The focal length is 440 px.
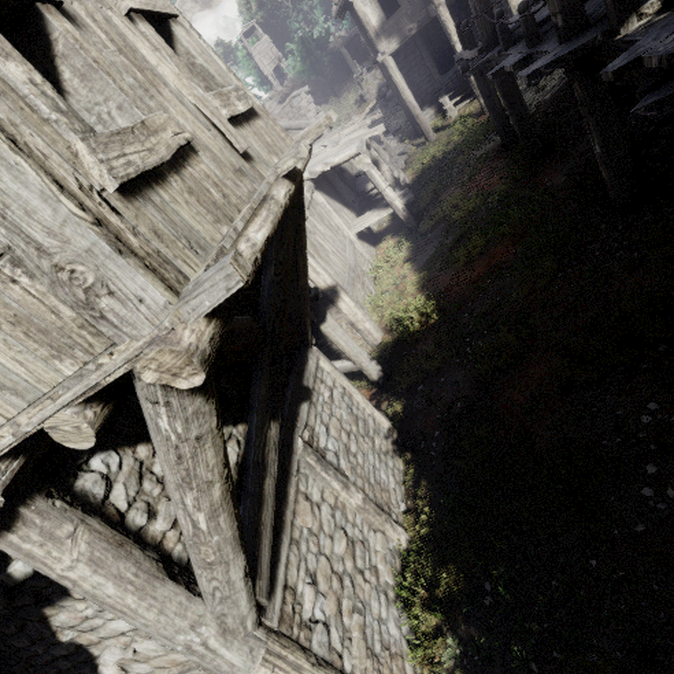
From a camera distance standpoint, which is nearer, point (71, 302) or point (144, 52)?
point (71, 302)

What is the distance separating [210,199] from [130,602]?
327 centimetres

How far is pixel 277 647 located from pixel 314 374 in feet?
13.5

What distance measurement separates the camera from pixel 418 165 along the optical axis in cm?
2085

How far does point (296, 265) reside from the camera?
693 centimetres

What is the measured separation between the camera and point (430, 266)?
13354mm

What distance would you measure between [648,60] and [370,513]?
21.8 ft

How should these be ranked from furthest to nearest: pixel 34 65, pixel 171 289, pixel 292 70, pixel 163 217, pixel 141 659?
1. pixel 292 70
2. pixel 141 659
3. pixel 34 65
4. pixel 163 217
5. pixel 171 289

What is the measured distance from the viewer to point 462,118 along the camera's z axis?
19180mm

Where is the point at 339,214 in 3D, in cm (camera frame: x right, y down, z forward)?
(6, -485, 1716)

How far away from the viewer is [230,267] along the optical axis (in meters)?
2.24

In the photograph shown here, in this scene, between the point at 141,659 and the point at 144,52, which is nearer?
the point at 144,52

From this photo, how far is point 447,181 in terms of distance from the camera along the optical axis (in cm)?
1701

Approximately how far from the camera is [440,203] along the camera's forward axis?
1595 cm

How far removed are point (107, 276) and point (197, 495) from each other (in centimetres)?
156

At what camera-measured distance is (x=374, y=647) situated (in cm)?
547

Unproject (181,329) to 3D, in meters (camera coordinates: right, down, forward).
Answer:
(-0.78, -0.04, 2.17)

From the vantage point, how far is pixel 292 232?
5692 millimetres

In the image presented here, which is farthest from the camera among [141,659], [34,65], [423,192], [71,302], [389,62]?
[389,62]

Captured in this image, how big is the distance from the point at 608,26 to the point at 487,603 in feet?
25.5

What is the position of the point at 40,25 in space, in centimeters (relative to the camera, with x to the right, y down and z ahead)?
(-200, -211, 284)

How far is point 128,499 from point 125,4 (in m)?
4.48

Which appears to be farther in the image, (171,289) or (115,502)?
(115,502)
